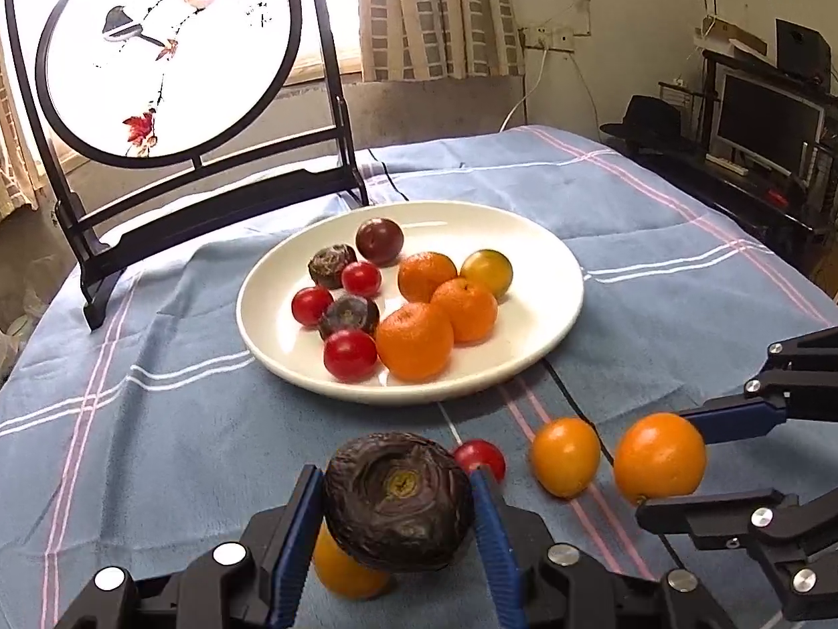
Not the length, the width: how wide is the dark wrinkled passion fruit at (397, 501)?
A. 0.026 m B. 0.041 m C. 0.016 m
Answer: B. 0.041 m
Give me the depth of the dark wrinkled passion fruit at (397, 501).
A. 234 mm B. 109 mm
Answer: B. 109 mm
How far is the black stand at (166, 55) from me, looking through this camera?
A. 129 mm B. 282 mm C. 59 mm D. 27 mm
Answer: B. 282 mm
